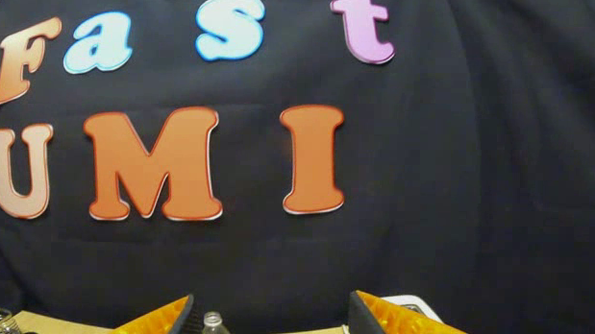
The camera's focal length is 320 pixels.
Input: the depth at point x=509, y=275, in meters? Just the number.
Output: 0.71
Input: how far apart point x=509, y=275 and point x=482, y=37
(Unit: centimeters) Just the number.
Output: 89
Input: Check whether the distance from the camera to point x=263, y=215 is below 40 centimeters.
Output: no
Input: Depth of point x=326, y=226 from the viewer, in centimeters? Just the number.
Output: 78
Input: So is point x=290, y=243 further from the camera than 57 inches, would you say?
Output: no
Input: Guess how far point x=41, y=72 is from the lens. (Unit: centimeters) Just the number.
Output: 61
